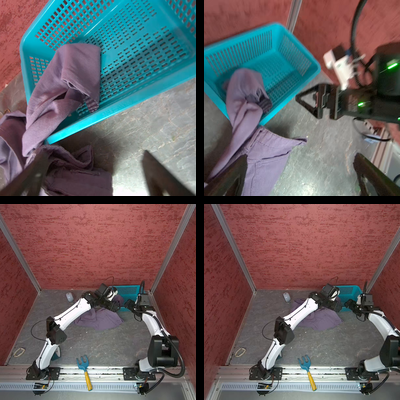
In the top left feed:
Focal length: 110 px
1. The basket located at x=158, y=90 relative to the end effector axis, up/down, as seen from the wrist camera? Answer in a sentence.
Relative to where the jaws point in the wrist view, the basket located at x=158, y=90 is 1.5 inches up.
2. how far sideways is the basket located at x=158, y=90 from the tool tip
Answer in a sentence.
The lateral shift required before the jaws line up with the basket located at x=158, y=90 is 2.8 inches right.
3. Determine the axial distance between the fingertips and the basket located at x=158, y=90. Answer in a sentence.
The forward distance from the fingertips along the gripper's axis to the basket located at x=158, y=90 is 1.8 inches.
